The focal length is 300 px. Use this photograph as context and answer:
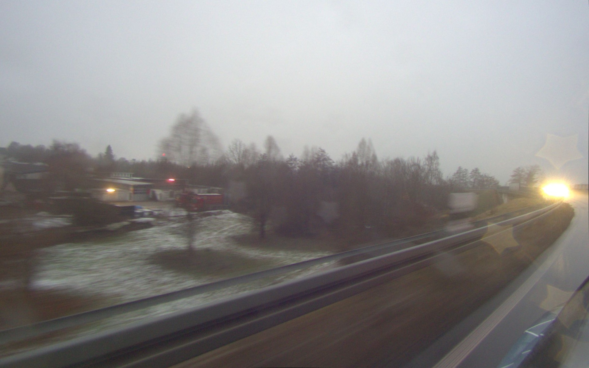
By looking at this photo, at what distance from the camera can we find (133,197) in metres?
74.7

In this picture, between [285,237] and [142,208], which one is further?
[142,208]

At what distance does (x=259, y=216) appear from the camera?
153 ft

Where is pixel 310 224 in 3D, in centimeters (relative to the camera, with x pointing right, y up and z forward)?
(345, -713, 5198)

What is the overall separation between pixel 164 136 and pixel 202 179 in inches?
268

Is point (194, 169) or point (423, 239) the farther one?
point (194, 169)

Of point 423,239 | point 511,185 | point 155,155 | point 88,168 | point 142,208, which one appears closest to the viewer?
point 423,239

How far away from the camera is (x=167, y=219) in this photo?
33.3 m

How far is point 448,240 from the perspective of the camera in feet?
38.1

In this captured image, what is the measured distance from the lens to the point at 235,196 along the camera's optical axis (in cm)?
4607

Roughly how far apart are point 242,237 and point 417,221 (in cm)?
2841

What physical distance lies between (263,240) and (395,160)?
1090 inches

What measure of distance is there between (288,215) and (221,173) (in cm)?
2343

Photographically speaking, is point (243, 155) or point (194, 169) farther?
point (243, 155)

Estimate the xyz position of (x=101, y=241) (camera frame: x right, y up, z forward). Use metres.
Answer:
(-23.63, -7.33, 38.10)

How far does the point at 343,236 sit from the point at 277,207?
35.1 metres

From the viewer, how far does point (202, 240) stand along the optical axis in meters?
43.2

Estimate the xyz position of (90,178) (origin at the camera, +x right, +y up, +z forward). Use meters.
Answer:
(-27.24, 0.34, 41.47)

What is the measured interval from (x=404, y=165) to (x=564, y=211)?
38.4 meters

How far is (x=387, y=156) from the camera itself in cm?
5702

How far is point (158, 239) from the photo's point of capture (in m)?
41.9

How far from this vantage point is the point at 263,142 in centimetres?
4793

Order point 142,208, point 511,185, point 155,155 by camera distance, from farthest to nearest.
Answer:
point 511,185 > point 142,208 > point 155,155
